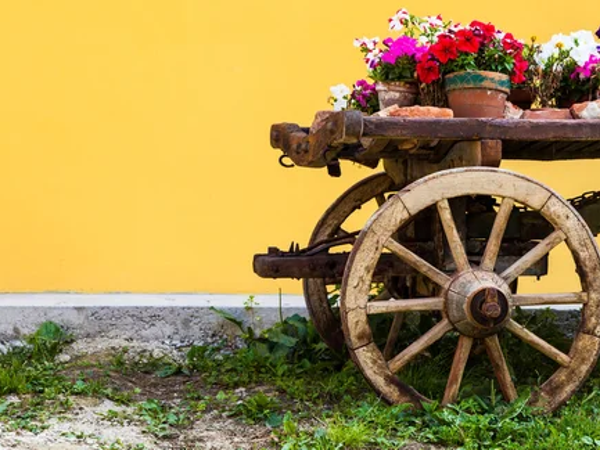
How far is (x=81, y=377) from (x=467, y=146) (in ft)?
6.70

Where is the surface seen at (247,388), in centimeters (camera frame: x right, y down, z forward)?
(-23, 72, 491)

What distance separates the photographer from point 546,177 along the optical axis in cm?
607

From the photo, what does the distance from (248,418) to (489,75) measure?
5.34 feet

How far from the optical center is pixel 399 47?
4464mm

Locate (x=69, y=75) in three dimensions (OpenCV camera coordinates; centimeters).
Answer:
(-120, -78, 586)

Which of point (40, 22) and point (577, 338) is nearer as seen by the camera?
point (577, 338)

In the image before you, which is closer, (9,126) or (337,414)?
(337,414)

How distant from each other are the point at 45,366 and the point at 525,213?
2307 millimetres

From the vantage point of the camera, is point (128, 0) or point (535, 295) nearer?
point (535, 295)

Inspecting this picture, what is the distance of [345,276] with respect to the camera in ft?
13.5

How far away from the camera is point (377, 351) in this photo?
4.16 meters

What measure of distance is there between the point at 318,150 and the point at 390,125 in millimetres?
407

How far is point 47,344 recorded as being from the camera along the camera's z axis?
214 inches

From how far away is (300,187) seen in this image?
602 cm

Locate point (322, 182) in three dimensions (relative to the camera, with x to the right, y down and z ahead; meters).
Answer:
(0.12, -0.23, 6.05)

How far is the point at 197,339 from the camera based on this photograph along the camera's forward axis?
18.8ft

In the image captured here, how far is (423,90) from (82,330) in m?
2.23

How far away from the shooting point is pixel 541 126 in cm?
413

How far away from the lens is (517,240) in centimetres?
479

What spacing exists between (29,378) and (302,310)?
1.52m
